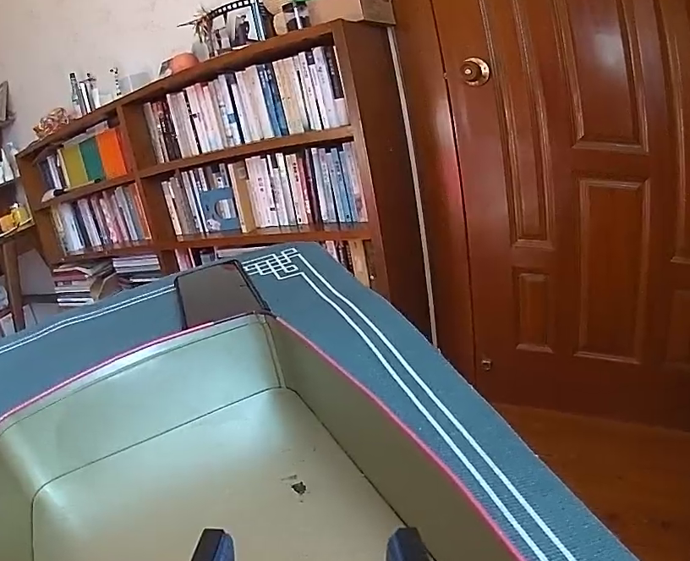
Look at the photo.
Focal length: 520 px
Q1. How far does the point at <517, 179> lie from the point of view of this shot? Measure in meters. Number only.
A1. 1.22

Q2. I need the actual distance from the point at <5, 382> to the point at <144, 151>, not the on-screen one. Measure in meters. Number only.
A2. 1.29

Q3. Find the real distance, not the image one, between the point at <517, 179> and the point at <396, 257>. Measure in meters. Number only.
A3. 0.37

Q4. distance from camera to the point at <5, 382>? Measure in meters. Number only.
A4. 0.42

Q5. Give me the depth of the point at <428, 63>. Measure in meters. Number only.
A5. 1.23

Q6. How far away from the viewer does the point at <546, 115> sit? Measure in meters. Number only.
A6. 1.13

